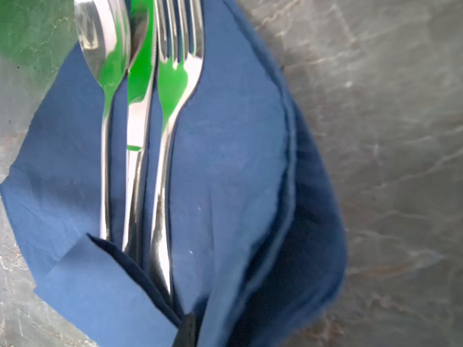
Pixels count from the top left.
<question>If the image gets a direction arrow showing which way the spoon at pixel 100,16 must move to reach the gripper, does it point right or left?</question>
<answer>Right.</answer>
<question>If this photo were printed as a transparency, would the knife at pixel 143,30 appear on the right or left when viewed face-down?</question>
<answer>Right.</answer>
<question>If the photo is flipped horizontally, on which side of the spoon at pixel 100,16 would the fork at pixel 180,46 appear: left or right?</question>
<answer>Left.</answer>
